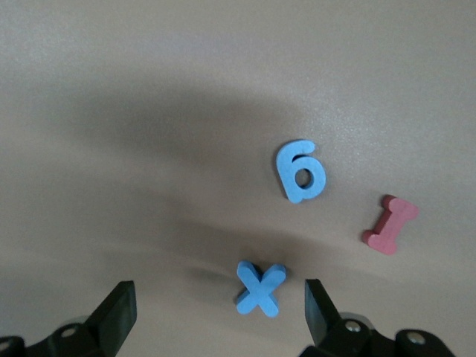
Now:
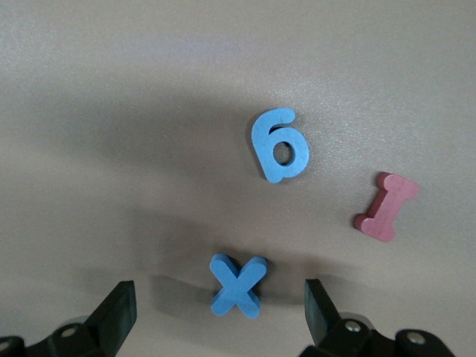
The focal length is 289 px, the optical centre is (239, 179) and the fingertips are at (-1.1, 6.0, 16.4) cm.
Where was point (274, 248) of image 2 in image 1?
[292, 257]
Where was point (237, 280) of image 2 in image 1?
[260, 284]
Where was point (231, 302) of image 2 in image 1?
[254, 303]
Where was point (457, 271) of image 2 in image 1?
[449, 280]
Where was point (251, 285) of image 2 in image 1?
[272, 289]
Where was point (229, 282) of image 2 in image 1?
[253, 286]
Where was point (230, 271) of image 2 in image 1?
[254, 276]
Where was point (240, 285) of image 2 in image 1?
[262, 288]
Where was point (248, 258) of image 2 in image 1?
[269, 265]
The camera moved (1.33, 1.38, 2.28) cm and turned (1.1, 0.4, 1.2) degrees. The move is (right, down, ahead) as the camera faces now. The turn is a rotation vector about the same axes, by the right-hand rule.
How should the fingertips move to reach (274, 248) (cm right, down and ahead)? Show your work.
In image 1: (292, 257)
Lens distortion: small
Without the rotation = (292, 257) rotated by (-1.1, -0.4, -1.2) degrees = (292, 262)
Disparity in x = 292 - 274 = 18 px
Pixels from centre = 292 - 239 = 53 px
Depth = (focal length * move right - pixels from centre * move ahead) / disparity = (289 * 1.33 - 53 * 2.28) / 18 = (384.37 - 120.84) / 18 = 263.53 / 18 = 14.6 cm
Right of the camera = (x - centre x) * depth / focal length = (274 - 239) * 14.6 / 289 = 1.8 cm
Down from the camera = (y - centre y) * depth / focal length = (248 - 179) * 14.6 / 289 = 3.5 cm
Offset = (right, down, depth) - fingertips = (1.8, 3.5, 14.6) - (-1.1, 6.0, 16.4) = (2.9, -2.5, -1.8) cm
Between the fingers? no
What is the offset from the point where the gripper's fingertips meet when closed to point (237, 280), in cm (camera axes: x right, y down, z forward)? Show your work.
In image 1: (260, 284)
Lens distortion: small
Without the rotation = (260, 284) rotated by (-1.1, -0.4, -1.2) degrees = (260, 290)
Disparity in x = 260 - 237 = 23 px
Pixels from centre = 260 - 239 = 21 px
Depth = (focal length * move right - pixels from centre * move ahead) / disparity = (289 * 1.33 - 21 * 2.28) / 23 = (384.37 - 47.88) / 23 = 336.49 / 23 = 14.6 cm
Right of the camera = (x - centre x) * depth / focal length = (237 - 239) * 14.6 / 289 = -0.1 cm
Down from the camera = (y - centre y) * depth / focal length = (280 - 179) * 14.6 / 289 = 5.1 cm
Offset = (right, down, depth) - fingertips = (-0.1, 5.1, 14.6) - (-1.1, 6.0, 16.4) = (1.0, -0.9, -1.8) cm
Between the fingers? maybe
